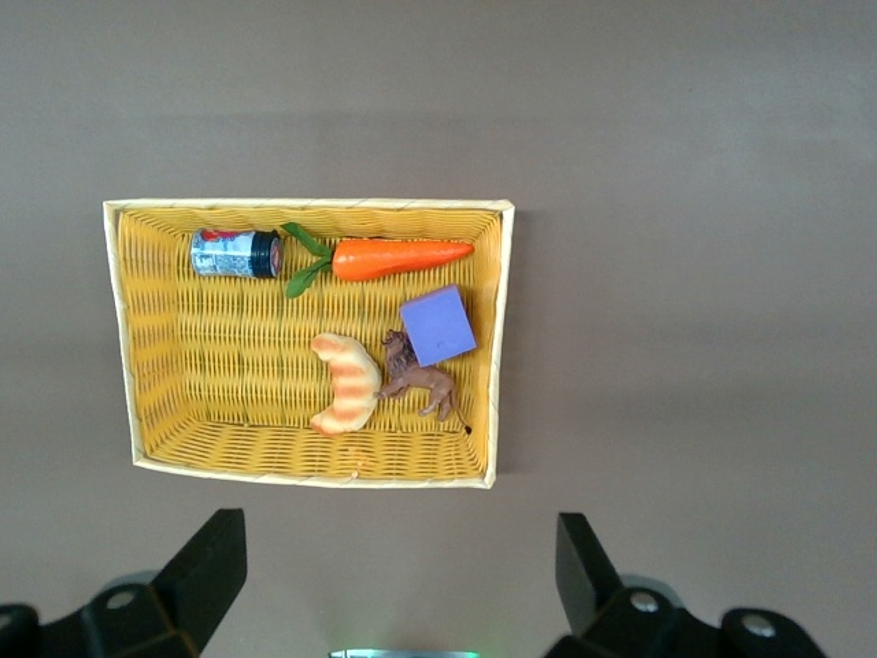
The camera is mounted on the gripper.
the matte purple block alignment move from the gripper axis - 0.9 cm right and 2.6 cm up
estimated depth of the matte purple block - 51.7 cm
